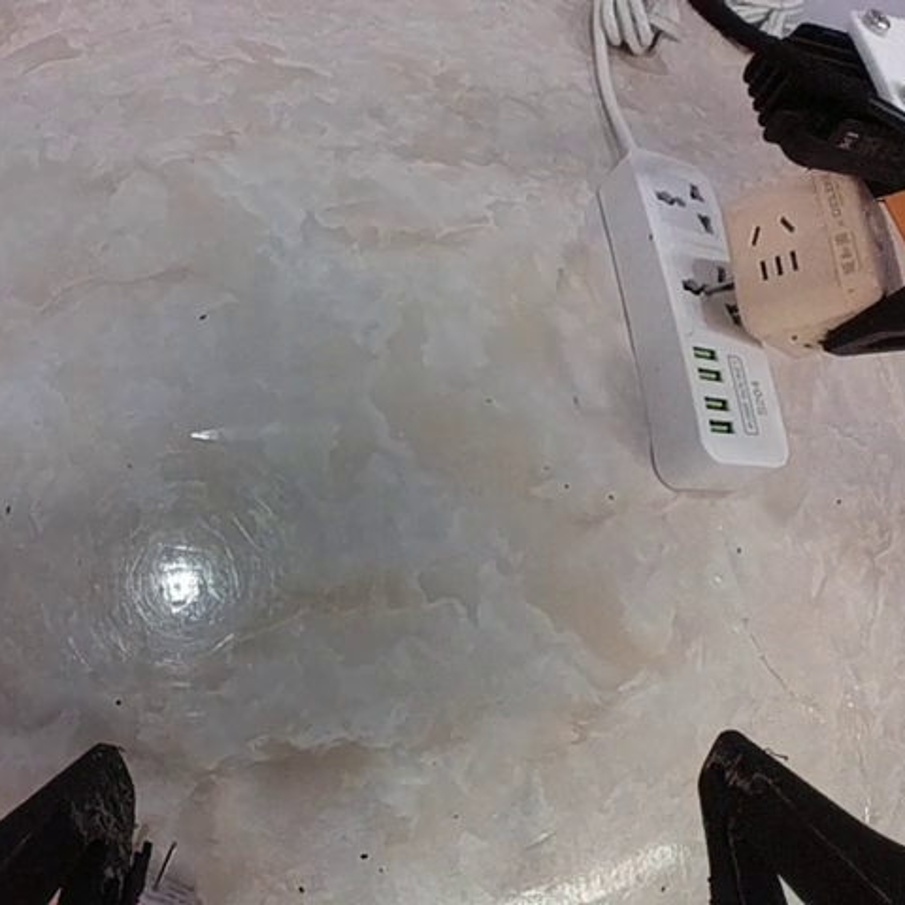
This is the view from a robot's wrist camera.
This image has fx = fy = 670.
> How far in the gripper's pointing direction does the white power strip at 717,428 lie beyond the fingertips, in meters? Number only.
0.148
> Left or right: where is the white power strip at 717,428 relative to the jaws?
right
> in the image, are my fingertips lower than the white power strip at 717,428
yes
